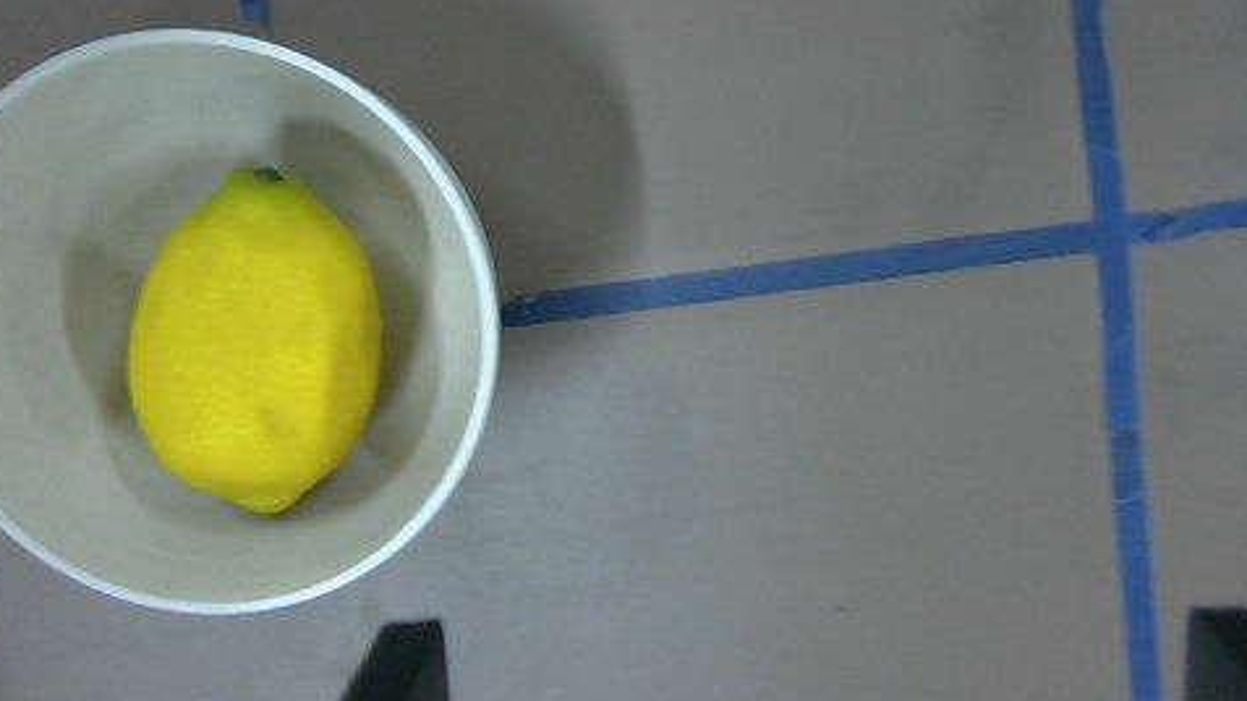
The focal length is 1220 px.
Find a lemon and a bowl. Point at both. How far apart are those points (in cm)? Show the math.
Lemon: pixel (257, 320), depth ≈ 31.8 cm
Bowl: pixel (53, 197), depth ≈ 33.4 cm
Gap across the image ≈ 7.0 cm
Depth gap = 33.4 - 31.8 = 1.6 cm
Total distance = √(gap across the image² + depth gap²) = √(7.0² + 1.6²) = 7.2 cm
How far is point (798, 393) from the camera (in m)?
0.373
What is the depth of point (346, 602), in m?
0.388
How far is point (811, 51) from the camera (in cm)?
35.7
